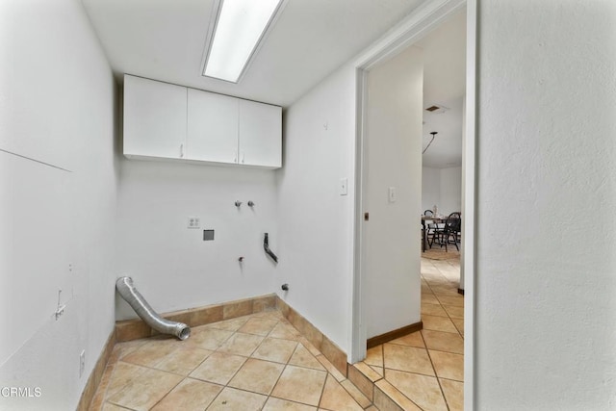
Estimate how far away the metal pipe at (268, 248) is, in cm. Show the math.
Edges: (264, 233), (275, 263)
Real span ~ 36.7 cm
Span in the image = sqrt((275 - 264)**2 + (263 - 233)**2) = 32 px
Focal length ~ 250 px
Distance from the camera = focal length * real span / span in the image = 250 * 36.7 / 32 = 286.7 cm
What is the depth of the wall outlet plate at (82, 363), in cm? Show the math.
Edges: (82, 350), (82, 376)
Real span ~ 14.0 cm
Span in the image = 376 - 350 = 26 px
Distance from the camera = focal length * real span / span in the image = 250 * 14.0 / 26 = 134.6 cm
